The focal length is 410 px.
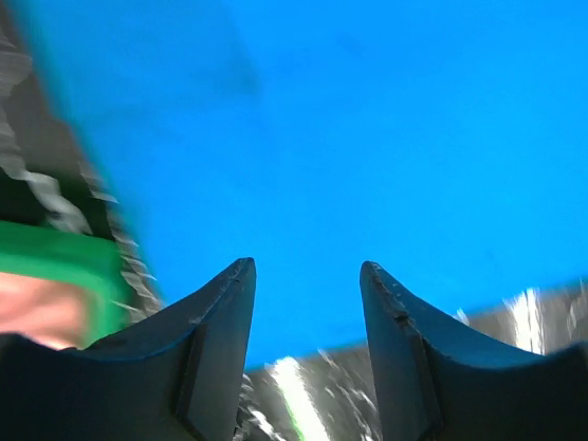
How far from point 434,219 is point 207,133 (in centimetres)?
16.5

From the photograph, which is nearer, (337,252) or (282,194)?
(282,194)

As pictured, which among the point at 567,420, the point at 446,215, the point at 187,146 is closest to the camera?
the point at 567,420

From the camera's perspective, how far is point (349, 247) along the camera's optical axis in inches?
11.52

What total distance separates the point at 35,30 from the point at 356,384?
33.3 centimetres

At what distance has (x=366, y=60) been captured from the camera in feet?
0.785

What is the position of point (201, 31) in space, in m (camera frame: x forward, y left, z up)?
(0.228, 0.051, 0.105)

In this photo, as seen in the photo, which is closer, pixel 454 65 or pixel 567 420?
pixel 567 420

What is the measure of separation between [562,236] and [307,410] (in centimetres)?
25.2

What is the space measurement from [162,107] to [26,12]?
80mm

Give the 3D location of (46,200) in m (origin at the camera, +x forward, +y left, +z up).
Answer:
(0.261, 0.154, 0.013)

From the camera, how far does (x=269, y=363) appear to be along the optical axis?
1.081 ft

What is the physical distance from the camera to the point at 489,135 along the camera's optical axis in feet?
0.872

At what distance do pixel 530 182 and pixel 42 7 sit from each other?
1.047ft

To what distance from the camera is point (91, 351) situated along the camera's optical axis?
69 millimetres

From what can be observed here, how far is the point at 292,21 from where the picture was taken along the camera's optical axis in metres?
0.228

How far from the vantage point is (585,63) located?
0.826ft

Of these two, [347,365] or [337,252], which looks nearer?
[337,252]

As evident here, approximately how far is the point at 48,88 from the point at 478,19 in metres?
0.250

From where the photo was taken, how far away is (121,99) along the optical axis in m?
0.240

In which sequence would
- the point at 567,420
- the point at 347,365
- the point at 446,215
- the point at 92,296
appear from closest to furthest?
the point at 567,420, the point at 92,296, the point at 446,215, the point at 347,365

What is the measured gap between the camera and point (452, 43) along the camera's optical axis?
0.239m

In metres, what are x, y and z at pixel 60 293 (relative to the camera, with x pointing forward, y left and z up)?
(0.231, 0.128, -0.040)
